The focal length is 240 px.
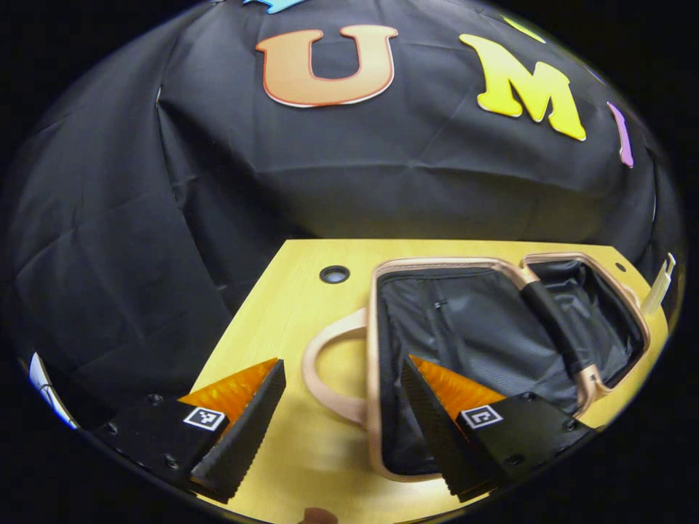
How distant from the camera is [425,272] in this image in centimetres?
29.3

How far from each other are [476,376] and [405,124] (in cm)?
44.7

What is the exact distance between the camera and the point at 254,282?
567 millimetres

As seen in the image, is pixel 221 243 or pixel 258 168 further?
pixel 221 243

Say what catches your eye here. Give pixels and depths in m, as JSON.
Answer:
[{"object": "suitcase", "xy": [509, 343], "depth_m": 0.181}]

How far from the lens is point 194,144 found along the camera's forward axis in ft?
1.154

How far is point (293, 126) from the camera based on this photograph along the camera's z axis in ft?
1.185

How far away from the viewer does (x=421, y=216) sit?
445 mm

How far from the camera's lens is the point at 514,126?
0.999ft

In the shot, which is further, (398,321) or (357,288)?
(357,288)

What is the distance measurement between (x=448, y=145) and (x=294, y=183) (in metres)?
0.313

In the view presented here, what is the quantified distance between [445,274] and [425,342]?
0.121 m

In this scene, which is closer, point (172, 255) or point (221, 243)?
point (172, 255)

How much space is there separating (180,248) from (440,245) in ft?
1.820

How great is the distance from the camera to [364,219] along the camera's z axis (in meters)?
0.461

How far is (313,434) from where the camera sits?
0.478 ft

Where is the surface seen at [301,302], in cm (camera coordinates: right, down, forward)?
(-6.8, 6.5, 31.7)

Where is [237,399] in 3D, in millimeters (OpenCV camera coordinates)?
(-53, 73, 81)
